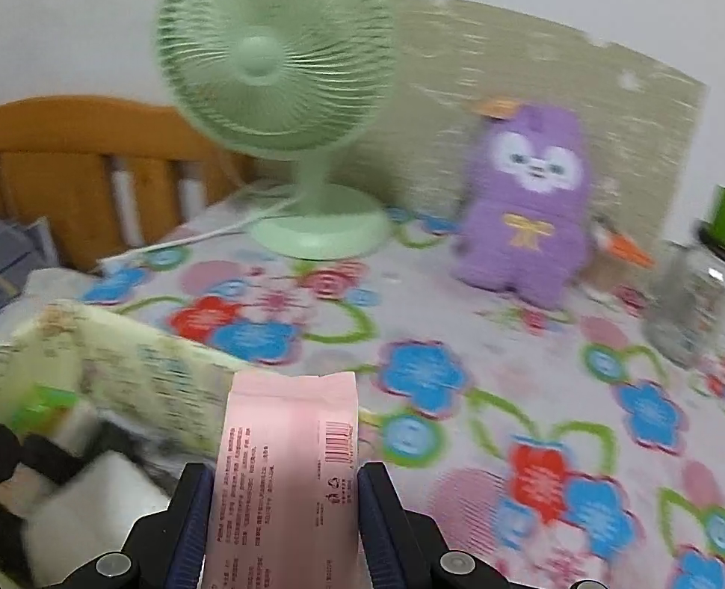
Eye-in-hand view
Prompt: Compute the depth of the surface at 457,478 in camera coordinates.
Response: 27.8 centimetres

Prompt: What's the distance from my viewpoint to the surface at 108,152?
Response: 68.1 centimetres

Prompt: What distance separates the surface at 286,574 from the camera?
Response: 9.5 centimetres

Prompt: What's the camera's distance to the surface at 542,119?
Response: 46.0 centimetres

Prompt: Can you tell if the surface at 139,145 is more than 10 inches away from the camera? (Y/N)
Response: Y

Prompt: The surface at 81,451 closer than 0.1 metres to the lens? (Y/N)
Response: N

